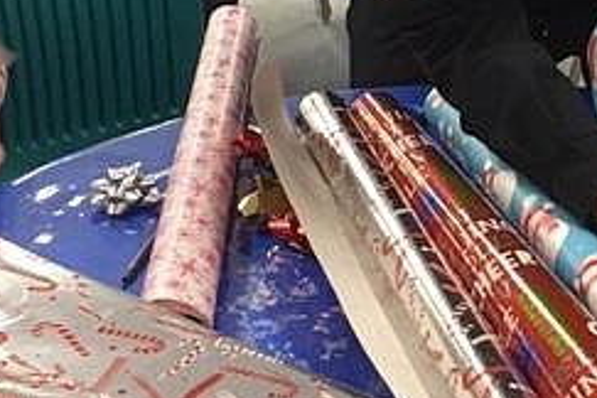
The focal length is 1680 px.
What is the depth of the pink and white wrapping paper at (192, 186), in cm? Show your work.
Edge pixels: (227, 6), (176, 314)
True span ≈ 28.4 cm
Apparent span = √((227 - 176)² + (314 - 6)²) = 312 px
Distance from the camera = focal length × true span / apparent span = 1680 × 28.4 / 312 = 152.9 cm
